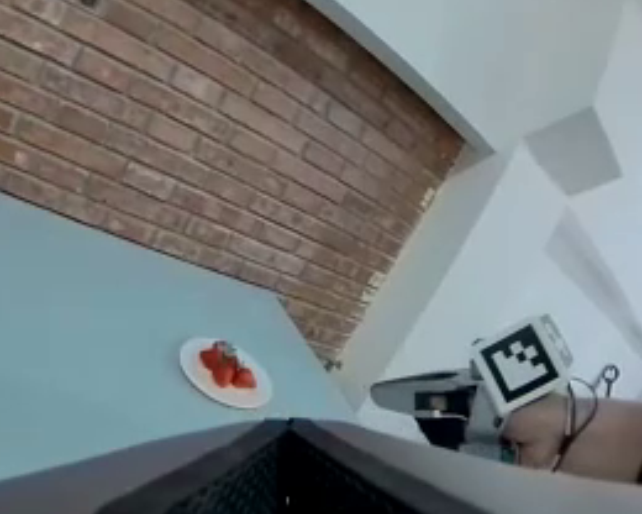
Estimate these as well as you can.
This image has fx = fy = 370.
distance from camera to the spot at pixel (425,218)? Answer in centimeters. Number only.

116.4

Estimate the camera's range to the plate located at (193,364). Answer in centimeters. Number only.

51.3

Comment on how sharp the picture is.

Somewhat soft and blurry.

Which is closest to the camera between the spot at pixel (218,1) and the spot at pixel (324,305)?

spot at pixel (218,1)

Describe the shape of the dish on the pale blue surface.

It is round, looking oval from this angle.

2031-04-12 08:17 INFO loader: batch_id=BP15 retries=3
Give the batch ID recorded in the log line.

BP15

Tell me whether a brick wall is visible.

Yes, it is.

How far is the spot at pixel (541,48) from me, looking through this camera? Answer in centimeters. Number only.

90.0

